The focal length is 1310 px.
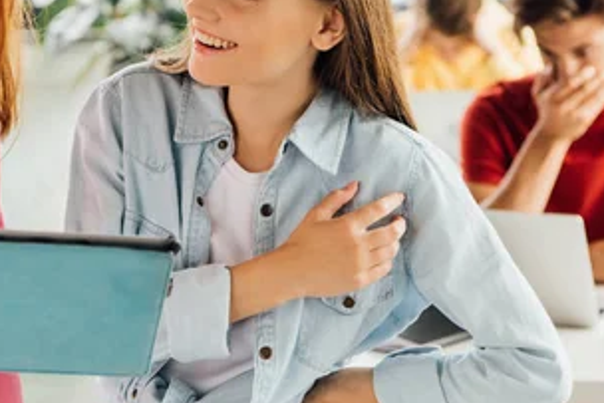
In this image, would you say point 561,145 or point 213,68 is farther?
point 561,145

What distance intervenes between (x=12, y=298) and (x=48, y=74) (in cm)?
378

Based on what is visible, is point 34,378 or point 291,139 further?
point 34,378

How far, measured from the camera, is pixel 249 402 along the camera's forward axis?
1.35 m

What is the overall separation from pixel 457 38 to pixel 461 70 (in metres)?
0.12

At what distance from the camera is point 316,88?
4.77 feet

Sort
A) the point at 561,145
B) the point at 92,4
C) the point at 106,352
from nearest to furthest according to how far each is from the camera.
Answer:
the point at 106,352 → the point at 561,145 → the point at 92,4

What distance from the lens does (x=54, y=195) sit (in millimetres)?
4729

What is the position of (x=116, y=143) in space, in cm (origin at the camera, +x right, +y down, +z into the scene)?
(-20, -6, 138)

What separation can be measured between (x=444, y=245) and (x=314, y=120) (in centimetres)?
19

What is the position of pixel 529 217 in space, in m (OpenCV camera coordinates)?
(0.36, 0.02, 2.07)

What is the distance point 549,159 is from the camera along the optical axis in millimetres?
2581

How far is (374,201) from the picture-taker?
1.33 metres

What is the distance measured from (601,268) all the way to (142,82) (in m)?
1.32

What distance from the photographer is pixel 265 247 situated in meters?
1.37

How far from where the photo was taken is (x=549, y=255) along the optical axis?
210 centimetres

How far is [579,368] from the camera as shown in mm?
1985

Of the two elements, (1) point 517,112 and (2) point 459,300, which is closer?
(2) point 459,300

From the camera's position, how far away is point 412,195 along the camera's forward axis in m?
1.36

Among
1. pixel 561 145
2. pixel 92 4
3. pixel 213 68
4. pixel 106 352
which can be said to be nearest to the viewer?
pixel 106 352

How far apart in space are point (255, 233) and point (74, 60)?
11.5ft

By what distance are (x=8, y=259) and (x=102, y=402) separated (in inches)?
17.5

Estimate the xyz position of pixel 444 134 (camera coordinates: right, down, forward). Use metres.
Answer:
(0.45, -0.22, 4.20)
